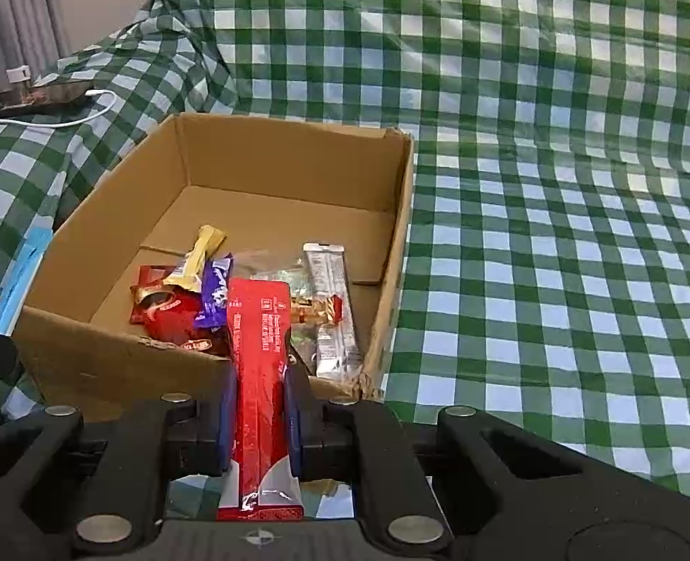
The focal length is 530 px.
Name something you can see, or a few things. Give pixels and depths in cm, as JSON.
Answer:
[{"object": "red stick packet", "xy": [260, 385], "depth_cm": 13.9}]

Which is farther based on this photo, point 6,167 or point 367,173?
point 367,173

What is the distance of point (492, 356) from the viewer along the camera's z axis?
49.8 cm

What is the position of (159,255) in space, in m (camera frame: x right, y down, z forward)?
(-0.201, -0.027, 0.553)

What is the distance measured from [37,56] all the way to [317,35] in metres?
0.687

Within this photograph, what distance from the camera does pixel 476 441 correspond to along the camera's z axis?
0.275 ft

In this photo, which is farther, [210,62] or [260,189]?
[210,62]

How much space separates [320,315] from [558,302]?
279mm

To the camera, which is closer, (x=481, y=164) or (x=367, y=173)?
(x=367, y=173)

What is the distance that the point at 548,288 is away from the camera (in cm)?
57.0

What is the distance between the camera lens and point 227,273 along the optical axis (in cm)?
50.4

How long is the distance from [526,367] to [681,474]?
0.190 m

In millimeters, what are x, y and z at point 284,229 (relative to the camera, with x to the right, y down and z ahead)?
(-69, -58, 596)

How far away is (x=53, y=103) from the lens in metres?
0.533

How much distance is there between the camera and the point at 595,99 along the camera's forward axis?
74.4cm

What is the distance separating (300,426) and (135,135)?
2.035 ft

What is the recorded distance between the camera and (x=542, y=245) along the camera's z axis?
2.046ft

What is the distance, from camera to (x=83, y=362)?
13.92 inches
